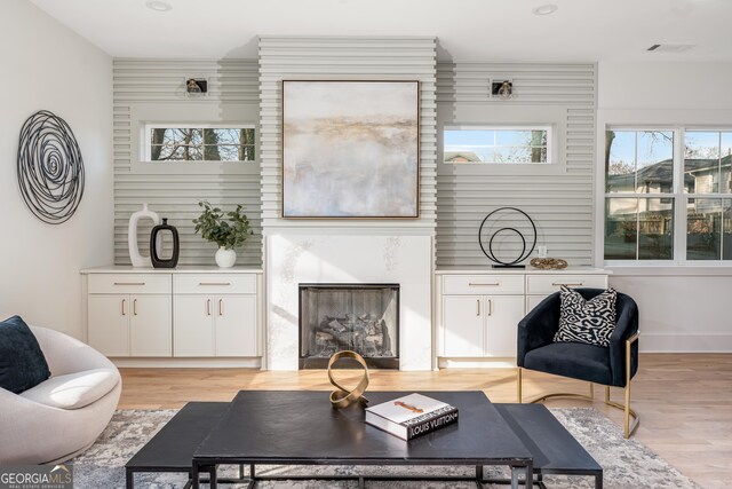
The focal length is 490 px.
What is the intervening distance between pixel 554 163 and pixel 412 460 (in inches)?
153

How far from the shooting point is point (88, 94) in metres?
4.36

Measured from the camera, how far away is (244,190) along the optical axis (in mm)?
4812

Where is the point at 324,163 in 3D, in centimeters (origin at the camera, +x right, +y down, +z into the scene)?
(-36, -70, 427)

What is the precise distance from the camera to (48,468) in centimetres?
238

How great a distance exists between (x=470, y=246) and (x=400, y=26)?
6.94 ft

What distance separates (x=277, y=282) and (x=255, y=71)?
82.1 inches

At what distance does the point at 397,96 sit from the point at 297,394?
2.80m

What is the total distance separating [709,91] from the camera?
4840mm

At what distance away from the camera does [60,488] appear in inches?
87.8

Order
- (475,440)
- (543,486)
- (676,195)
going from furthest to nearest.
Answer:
1. (676,195)
2. (543,486)
3. (475,440)

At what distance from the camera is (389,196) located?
169 inches

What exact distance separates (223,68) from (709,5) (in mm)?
4060

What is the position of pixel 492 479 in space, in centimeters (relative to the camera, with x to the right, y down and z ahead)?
(61, 113, 238)

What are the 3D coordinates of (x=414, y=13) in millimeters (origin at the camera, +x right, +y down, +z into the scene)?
(371, -1762, 3764)

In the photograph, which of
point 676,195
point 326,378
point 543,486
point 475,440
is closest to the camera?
point 475,440

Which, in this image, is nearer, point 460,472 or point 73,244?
point 460,472

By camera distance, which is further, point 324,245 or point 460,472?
point 324,245

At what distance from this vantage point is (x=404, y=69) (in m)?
4.27

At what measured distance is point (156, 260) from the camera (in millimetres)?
4383

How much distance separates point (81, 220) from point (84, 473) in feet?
8.14

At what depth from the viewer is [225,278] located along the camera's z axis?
429 centimetres

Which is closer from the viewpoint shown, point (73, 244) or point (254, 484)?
point (254, 484)
